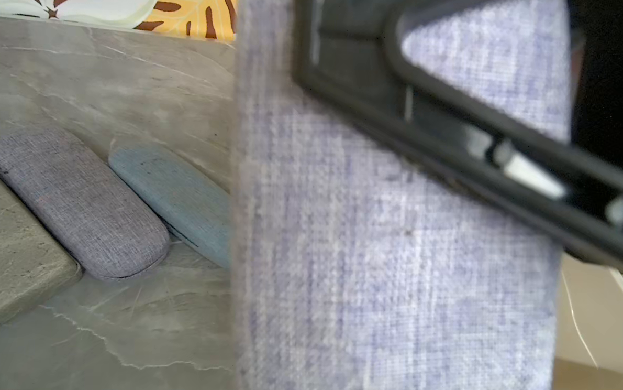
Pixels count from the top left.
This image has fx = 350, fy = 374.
Prompt: Between point (x=174, y=268) and point (x=3, y=114), what's the distance? (Unit: inches)
Response: About 8 inches

Prompt: Between point (x=371, y=251) and point (x=184, y=257), what's the distance? (Unit: inches)
Response: About 13 inches

Prompt: Between point (x=102, y=61) and point (x=34, y=279), what's the distance? (Unit: inches)
Response: About 11 inches

Prompt: Which one is more in the foreground, point (x=184, y=257) or point (x=371, y=251)?
Response: Point (x=371, y=251)

Prompt: Which of these is closer to the viewer: point (x=102, y=61) or point (x=3, y=114)?
Response: Point (x=3, y=114)

Prompt: the depth at point (x=34, y=279)? (Unit: inches)
Response: About 11 inches

